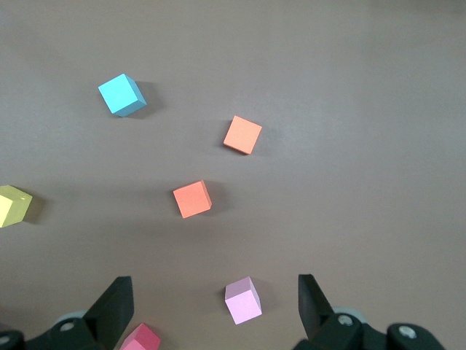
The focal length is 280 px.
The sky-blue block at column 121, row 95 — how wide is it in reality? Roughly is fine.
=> 71 millimeters
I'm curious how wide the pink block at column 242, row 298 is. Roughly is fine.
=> 65 millimeters
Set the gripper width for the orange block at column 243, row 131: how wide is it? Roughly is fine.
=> 59 millimeters
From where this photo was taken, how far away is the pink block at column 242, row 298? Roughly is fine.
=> 583 millimeters
